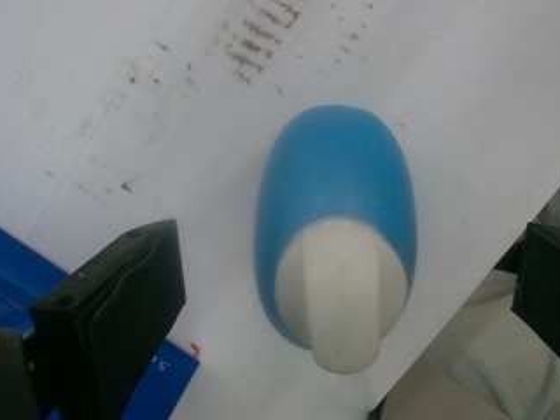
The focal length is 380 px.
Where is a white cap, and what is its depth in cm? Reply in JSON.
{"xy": [342, 284], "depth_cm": 8.6}
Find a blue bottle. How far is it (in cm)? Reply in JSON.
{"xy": [336, 209], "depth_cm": 10.2}
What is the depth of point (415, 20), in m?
0.26
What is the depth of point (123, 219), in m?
0.28
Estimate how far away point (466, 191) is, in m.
0.28
